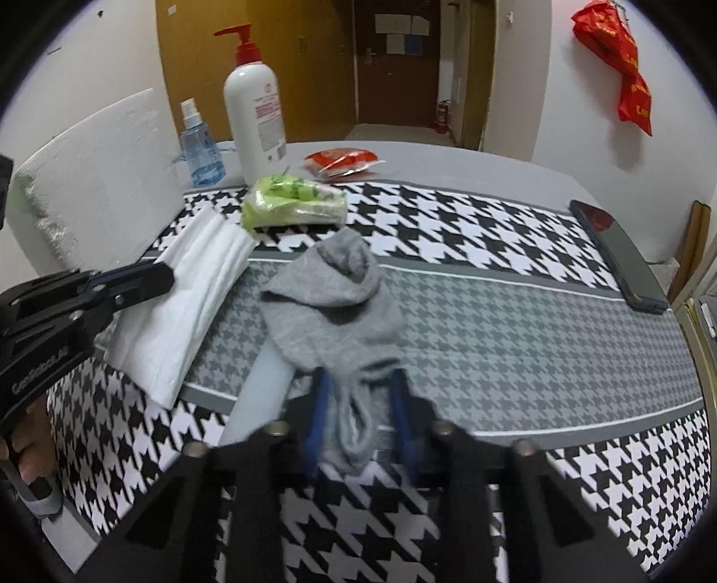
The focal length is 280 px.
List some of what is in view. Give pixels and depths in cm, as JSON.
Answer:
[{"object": "gray sock", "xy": [332, 305], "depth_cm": 14.1}, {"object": "table", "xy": [493, 314], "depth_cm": 15.6}, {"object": "pale flat strip", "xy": [265, 386], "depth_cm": 12.3}]

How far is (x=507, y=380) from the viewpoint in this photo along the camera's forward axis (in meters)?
0.128

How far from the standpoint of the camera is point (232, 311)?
6.52 inches

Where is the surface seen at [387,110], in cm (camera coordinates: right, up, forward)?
(37.8, 255.6, 294.0)

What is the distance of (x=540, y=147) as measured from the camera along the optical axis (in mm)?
849

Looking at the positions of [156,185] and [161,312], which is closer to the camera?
[161,312]

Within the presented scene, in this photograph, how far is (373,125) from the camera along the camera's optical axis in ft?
10.096

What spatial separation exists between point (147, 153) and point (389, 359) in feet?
0.985

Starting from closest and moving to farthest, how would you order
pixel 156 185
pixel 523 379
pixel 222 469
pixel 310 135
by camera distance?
1. pixel 222 469
2. pixel 523 379
3. pixel 156 185
4. pixel 310 135

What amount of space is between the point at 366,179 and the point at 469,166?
14.8cm

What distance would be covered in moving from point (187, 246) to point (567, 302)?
26.1 centimetres

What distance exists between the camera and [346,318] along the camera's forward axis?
5.68 inches

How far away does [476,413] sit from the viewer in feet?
0.388

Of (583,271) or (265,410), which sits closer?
(265,410)

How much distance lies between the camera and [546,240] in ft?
0.676

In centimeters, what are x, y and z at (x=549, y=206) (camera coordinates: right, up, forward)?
(22.3, 11.6, 25.0)

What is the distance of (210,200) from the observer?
276mm

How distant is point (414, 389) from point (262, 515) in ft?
0.318
